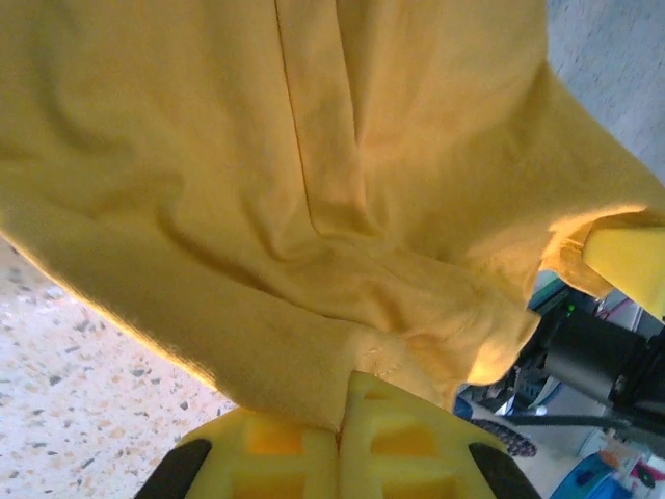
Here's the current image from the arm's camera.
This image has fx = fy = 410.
<question>Which is farther out, the point at 402,441 or the point at 534,349?
Options: the point at 402,441 | the point at 534,349</question>
<answer>the point at 534,349</answer>
<question>Which one is closer up, the point at 643,66 or the point at 120,288?
Options: the point at 643,66 | the point at 120,288</question>
<answer>the point at 120,288</answer>
<question>What's the distance to the point at 3,176 from the camera position?
Options: 8.9 centimeters | 5.3 centimeters</question>
<answer>8.9 centimeters</answer>
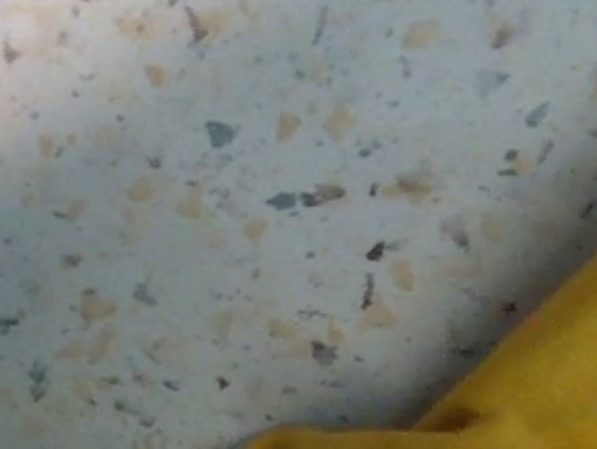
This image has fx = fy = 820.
<question>What's the distance to the point at 40,433 from the camera position?
Options: 8.1 centimeters | 14.1 centimeters | 4.6 centimeters | 24.6 centimeters</question>
<answer>8.1 centimeters</answer>
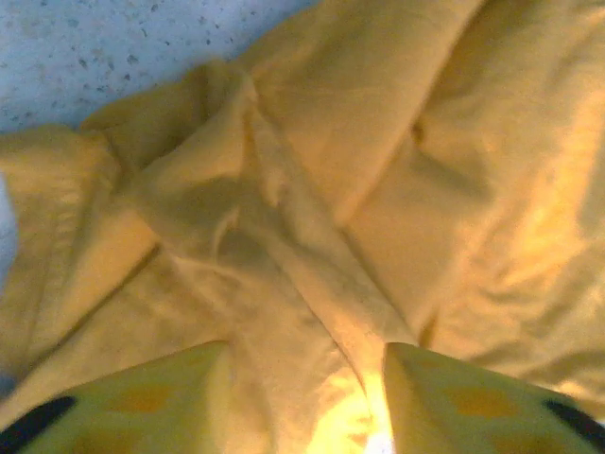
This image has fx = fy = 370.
<question>What's the distance to the point at 409,34 from the camera position?
Options: 6.9 centimeters | 14.6 centimeters</question>
<answer>14.6 centimeters</answer>
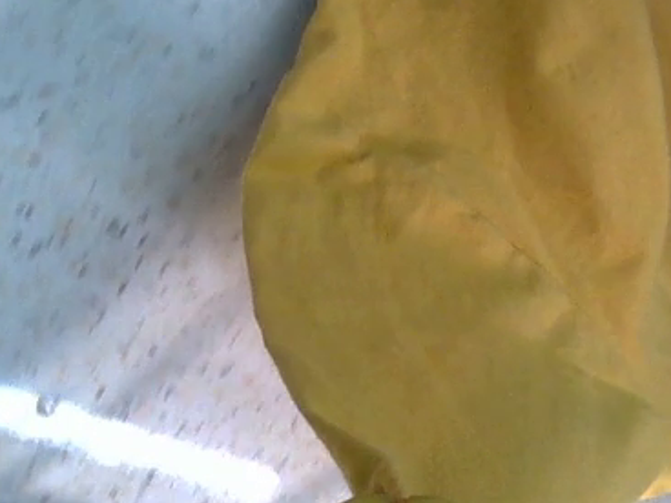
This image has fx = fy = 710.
<question>What's the distance to the point at 159,305 from the camera position?
Options: 22.1 centimeters | 36.0 centimeters</question>
<answer>22.1 centimeters</answer>
